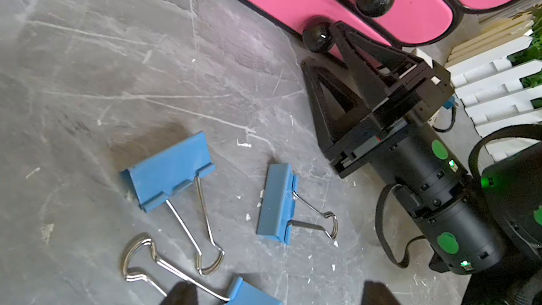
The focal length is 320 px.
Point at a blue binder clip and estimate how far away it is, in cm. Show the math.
Pixel: (177, 167)
Edges: (164, 150), (211, 272)
Size in pixels = √((211 − 164)² + (272 − 150)²) = 131 px
Real size ≈ 8.0 cm
Depth = focal length × real size / size in pixels = 320 × 8.0 / 131 = 19.5 cm
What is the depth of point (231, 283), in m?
0.21
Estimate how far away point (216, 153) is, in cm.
23.0
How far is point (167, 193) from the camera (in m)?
0.19
